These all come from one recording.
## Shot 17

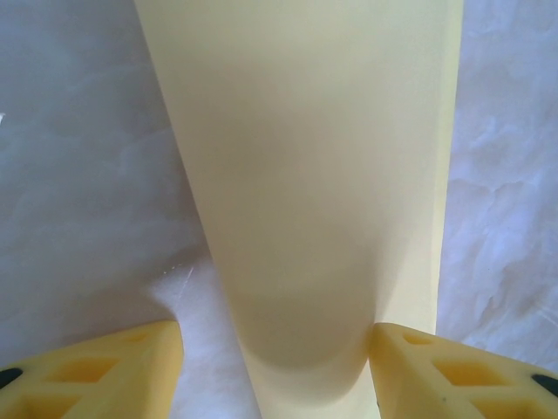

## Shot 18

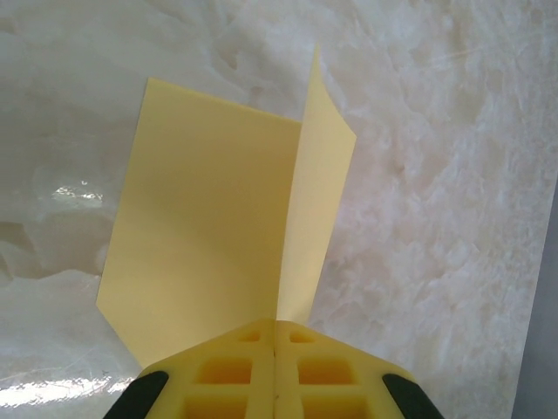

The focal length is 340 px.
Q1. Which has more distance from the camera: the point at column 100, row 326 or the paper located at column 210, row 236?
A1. paper located at column 210, row 236

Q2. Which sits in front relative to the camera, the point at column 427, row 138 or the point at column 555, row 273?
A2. point at column 427, row 138

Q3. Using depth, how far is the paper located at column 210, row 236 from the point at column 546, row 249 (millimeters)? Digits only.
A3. 617

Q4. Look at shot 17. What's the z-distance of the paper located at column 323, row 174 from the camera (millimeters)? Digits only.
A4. 93

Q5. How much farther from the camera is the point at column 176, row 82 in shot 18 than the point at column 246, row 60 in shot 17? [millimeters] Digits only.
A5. 75

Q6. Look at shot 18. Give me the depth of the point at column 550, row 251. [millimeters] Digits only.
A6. 549

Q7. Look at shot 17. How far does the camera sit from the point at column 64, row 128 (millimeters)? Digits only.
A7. 64

